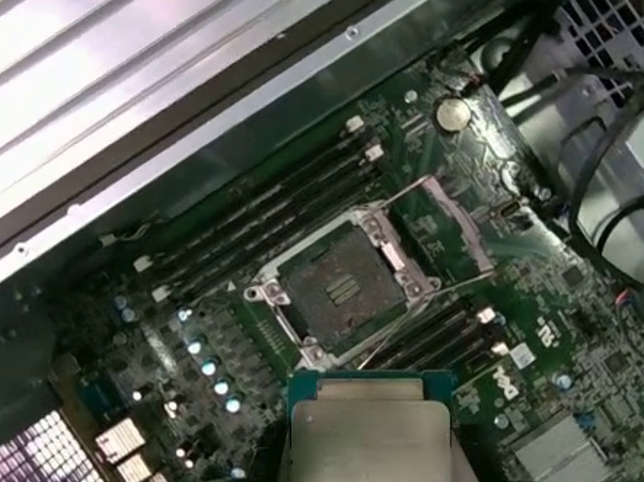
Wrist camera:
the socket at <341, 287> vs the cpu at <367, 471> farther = socket
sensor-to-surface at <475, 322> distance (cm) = 34
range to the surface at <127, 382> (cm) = 35
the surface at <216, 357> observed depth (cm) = 35
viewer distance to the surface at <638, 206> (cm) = 36
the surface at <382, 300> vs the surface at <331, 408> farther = surface at <382, 300>
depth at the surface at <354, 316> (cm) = 35
